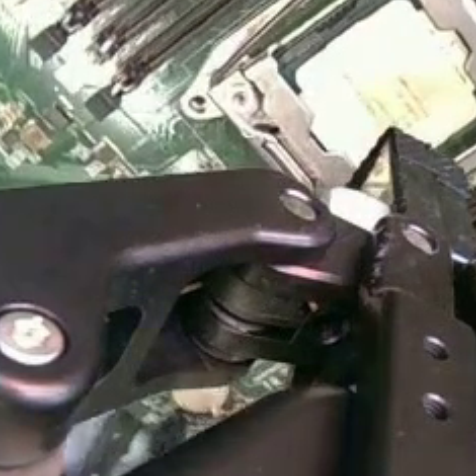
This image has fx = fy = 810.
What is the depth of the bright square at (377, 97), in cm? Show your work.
Real span ≈ 4.8 cm
Edges: (319, 137), (459, 44)
Span in the image = sqrt((459 - 319)^2 + (137 - 44)^2) = 168 px
Depth = focal length * real span / span in the image = 810 * 4.8 / 168 = 23.1 cm
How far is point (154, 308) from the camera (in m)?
0.097
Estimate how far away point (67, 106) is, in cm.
23.4
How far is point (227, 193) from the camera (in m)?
0.109
